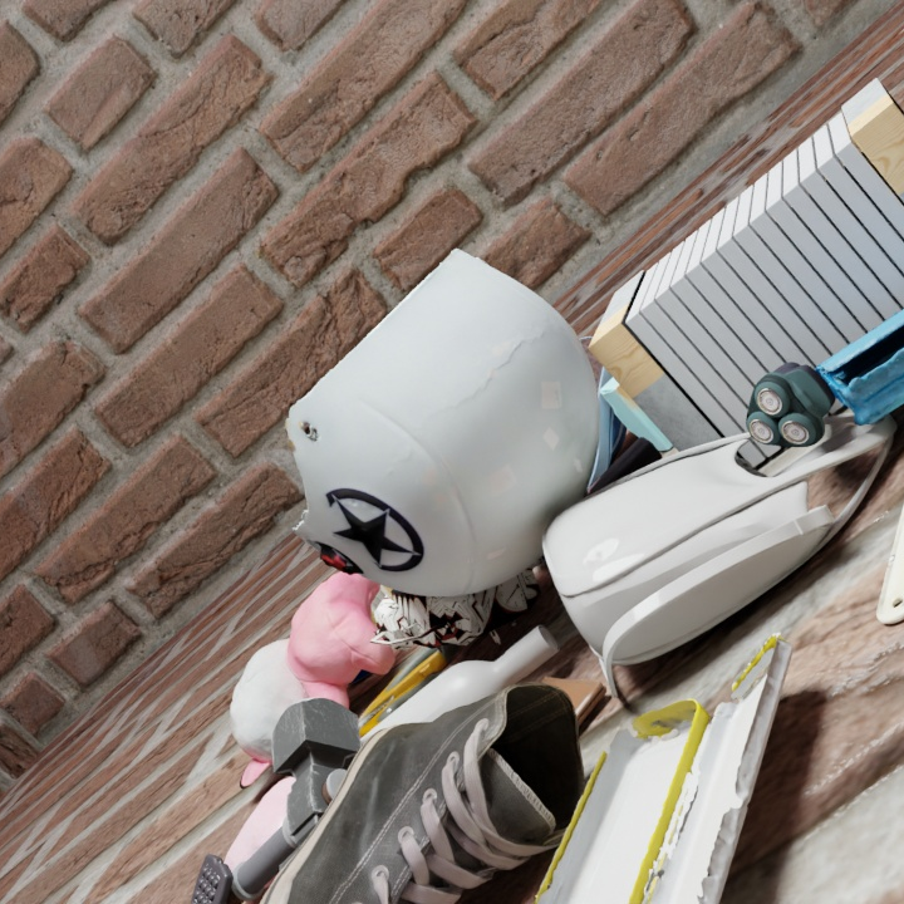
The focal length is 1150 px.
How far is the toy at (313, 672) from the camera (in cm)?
109.1
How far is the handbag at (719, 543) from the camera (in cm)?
68.1
